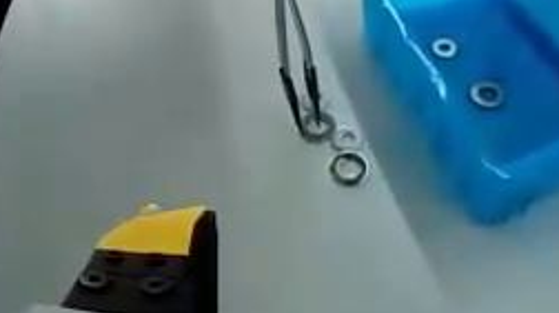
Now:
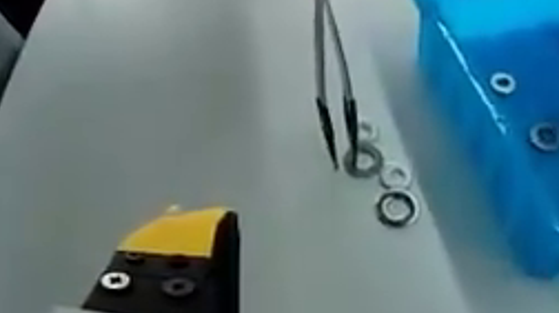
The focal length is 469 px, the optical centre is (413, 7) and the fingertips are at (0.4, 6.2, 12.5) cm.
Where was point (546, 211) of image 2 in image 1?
[489, 162]
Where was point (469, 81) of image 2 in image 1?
[411, 47]
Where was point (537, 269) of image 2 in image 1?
[485, 215]
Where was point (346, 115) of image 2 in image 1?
[307, 82]
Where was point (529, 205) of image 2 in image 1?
[472, 157]
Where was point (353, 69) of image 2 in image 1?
[312, 40]
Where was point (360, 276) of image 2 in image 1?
[320, 233]
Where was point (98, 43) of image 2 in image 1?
[65, 48]
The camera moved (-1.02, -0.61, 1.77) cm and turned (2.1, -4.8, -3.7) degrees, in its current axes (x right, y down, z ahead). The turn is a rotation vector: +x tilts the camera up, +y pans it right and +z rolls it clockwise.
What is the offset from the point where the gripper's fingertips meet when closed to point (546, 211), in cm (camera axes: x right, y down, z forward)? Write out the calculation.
In image 1: (489, 162)
Lens distortion: too large to triangulate
Depth by eye: about 14.5 cm
Right of the camera: about 4.5 cm
Down from the camera: about 7.0 cm
Offset = (right, down, depth) - fingertips = (4.5, 7.0, 14.5) - (0.4, 6.2, 12.5) = (4.1, 0.8, 2.0) cm
Between the fingers? no
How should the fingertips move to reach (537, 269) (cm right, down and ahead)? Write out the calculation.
In image 1: (485, 215)
Lens distortion: too large to triangulate
Depth by eye: about 16.3 cm
Right of the camera: about 5.0 cm
Down from the camera: about 10.6 cm
Offset = (right, down, depth) - fingertips = (5.0, 10.6, 16.3) - (0.4, 6.2, 12.5) = (4.6, 4.4, 3.8) cm
Between the fingers? no
